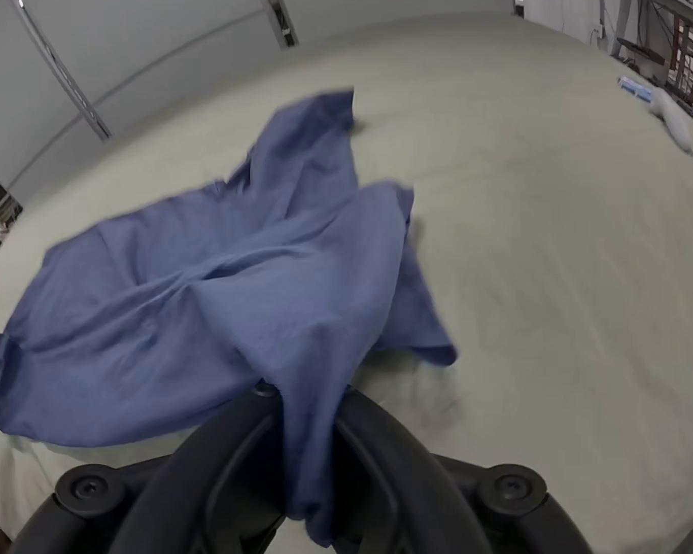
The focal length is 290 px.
Please identify which of the spot at pixel (274, 144) and the spot at pixel (279, 66) is nearest the camera.
A) the spot at pixel (274, 144) B) the spot at pixel (279, 66)
A
Checking: how far is the spot at pixel (318, 96) from my camera right now?
A) 27.3cm B) 14.0cm C) 7.2cm
A
How far from the camera would you say the spot at pixel (423, 352) is?
A) 3.3cm B) 33.2cm C) 7.2cm D) 15.4cm
D
Say which is more distant from the camera: the spot at pixel (478, 73) or the spot at pixel (171, 110).
A) the spot at pixel (171, 110) B) the spot at pixel (478, 73)
A
Estimate how far from the lens the spot at pixel (190, 156) is.
A) 15.1cm B) 36.5cm C) 23.5cm D) 9.7cm
B
What's the length of the vector from the spot at pixel (190, 156) to the spot at pixel (274, 144)?
A) 19.4cm B) 41.1cm
A
